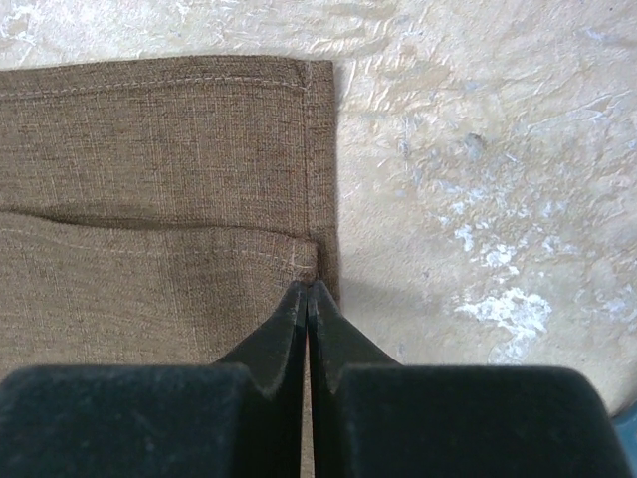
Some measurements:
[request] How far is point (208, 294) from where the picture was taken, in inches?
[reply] 6.5
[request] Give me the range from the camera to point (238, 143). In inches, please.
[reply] 6.0
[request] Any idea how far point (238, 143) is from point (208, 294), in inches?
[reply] 2.3
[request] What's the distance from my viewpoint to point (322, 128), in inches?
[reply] 5.8
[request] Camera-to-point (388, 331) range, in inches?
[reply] 6.5
